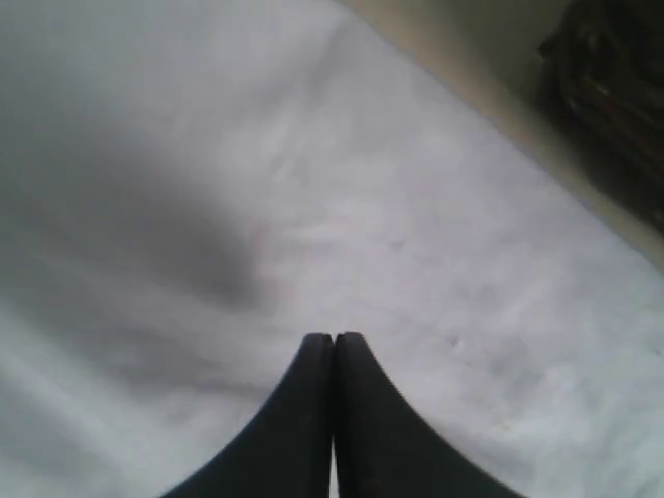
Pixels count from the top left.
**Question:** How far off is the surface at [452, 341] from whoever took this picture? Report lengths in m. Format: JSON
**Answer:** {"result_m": 0.143}

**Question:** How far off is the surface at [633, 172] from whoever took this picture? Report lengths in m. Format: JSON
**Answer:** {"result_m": 0.128}

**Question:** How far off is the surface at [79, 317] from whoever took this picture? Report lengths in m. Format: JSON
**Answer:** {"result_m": 0.141}

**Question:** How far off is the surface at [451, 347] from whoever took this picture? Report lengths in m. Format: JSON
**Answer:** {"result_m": 0.143}

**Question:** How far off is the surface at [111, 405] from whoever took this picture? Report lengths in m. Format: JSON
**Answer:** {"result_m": 0.140}

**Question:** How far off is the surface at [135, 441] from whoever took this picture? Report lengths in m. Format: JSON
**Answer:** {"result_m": 0.140}

